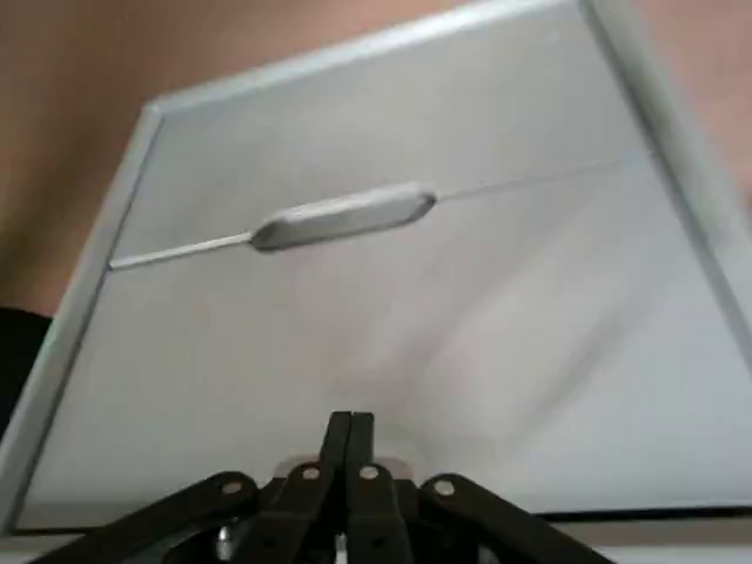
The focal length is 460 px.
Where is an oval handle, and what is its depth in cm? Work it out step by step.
Position in the image: (390, 206)
Edges: (253, 234), (435, 198)
Apparent size = √((435 − 253)² + (234 − 198)²) = 186 px
True size ≈ 10.5 cm
Distance from the camera = focal length × true size ÷ apparent size = 460 × 10.5 ÷ 186 = 26.0 cm
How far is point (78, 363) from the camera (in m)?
0.25
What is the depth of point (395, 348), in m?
0.19
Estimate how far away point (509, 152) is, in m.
0.23
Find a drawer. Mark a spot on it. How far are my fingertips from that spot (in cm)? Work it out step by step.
Where the fingertips would meet: pixel (353, 436), depth ≈ 15.6 cm
Drawer: pixel (510, 99), depth ≈ 25.4 cm
Ahead = object depth − fingertip depth = 25.4 − 15.6 = 9.8 cm
Right of the fingertips ≈ 8.2 cm
Down from the fingertips ≈ -15.7 cm
Total distance = √(ahead² + right² + down²) = √(9.8² + 8.2² + (-15.7)²) = 20.2 cm
